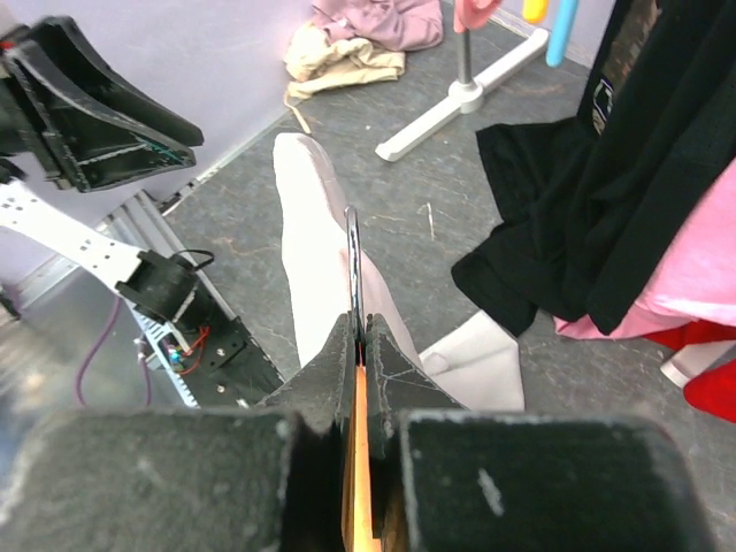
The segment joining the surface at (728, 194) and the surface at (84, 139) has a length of 0.413 m.
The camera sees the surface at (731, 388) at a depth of 0.369 m.
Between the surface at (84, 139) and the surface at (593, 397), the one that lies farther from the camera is the surface at (593, 397).
